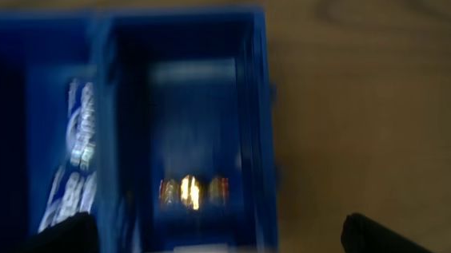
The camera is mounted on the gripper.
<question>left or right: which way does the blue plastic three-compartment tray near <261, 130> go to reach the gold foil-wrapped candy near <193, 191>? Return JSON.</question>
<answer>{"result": "left"}</answer>
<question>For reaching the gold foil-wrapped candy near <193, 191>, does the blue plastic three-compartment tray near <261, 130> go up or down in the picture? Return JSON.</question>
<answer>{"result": "down"}</answer>
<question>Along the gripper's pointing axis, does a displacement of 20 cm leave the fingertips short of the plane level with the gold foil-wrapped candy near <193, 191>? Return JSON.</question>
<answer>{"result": false}</answer>
